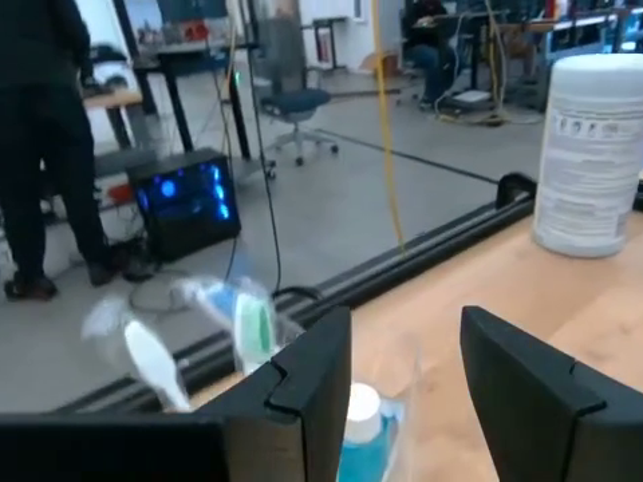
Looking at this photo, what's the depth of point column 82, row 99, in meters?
I'd say 2.014 meters.
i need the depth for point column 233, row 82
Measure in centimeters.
305.0 centimeters from the camera.
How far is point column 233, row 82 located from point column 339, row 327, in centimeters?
Approximately 321.5 centimeters.
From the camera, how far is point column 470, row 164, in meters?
Estimated at 3.147 meters.
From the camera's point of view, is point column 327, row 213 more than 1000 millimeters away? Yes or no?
yes
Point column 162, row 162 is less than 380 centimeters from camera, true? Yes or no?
yes
